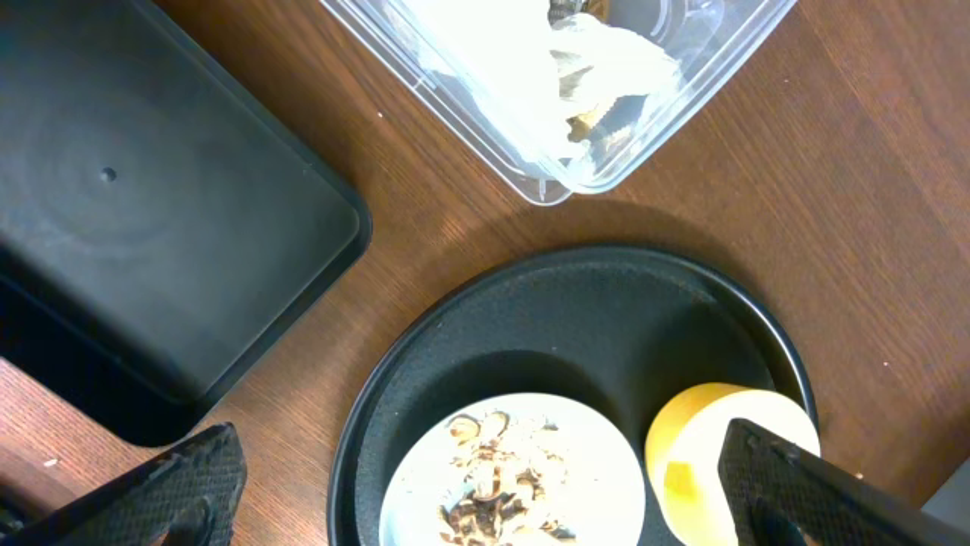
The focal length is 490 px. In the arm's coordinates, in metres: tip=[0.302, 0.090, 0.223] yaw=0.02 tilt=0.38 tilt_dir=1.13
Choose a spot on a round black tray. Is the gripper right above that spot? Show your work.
Round black tray: at (608, 326)
Spot straight below the gripper: (422, 283)
Gap right in the image ≈ 0.129 m
Gap up in the image ≈ -0.032 m
Image right, in the arm's axes = (cos(yaw), sin(yaw)) = (cos(0.02), sin(0.02)) = (1.000, 0.020)
Image up, in the arm's axes = (-sin(yaw), cos(yaw)) = (-0.020, 1.000)
Move = gap right * image right + gap up * image up = 0.129 * (1.000, 0.020) + (-0.032) * (-0.020, 1.000) = (0.130, -0.029) m
New position = tip + move = (0.302, 0.090) + (0.130, -0.029) = (0.432, 0.061) m
Length of the move = sqrt(0.130^2 + (-0.029)^2) = 0.133 m
Lined up (within 0.02 m)? 0.133 >= 0.02, so no
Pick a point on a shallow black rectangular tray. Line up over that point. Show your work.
Shallow black rectangular tray: at (187, 228)
Spot straight below the gripper: (422, 283)
Gap right in the image ≈ -0.140 m
Gap up in the image ≈ 0.036 m
Image right, in the arm's axes = (cos(yaw), sin(yaw)) = (cos(0.02), sin(0.02)) = (1.000, 0.020)
Image up, in the arm's axes = (-sin(yaw), cos(yaw)) = (-0.020, 1.000)
Move = gap right * image right + gap up * image up = -0.140 * (1.000, 0.020) + 0.036 * (-0.020, 1.000) = (-0.141, 0.033) m
New position = tip + move = (0.302, 0.090) + (-0.141, 0.033) = (0.161, 0.123) m
Length of the move = sqrt((-0.141)^2 + 0.033^2) = 0.145 m
Lined up before moving (within 0.02 m)? 0.145 >= 0.02, so no
